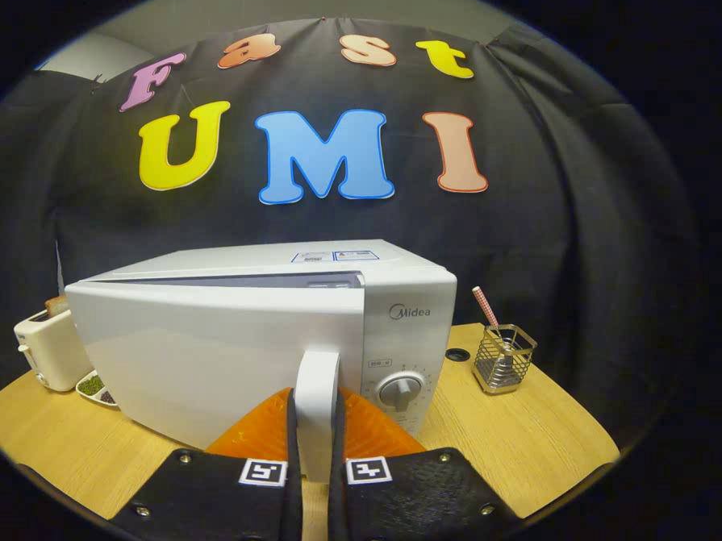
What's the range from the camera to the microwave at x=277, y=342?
13.5 cm.
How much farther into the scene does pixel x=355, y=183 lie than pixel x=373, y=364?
41.7 cm.
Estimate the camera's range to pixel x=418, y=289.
18.3 cm.
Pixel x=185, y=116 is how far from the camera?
53.1 cm.
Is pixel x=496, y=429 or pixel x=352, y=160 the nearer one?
Pixel x=496, y=429.
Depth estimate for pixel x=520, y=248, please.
62.6 cm.
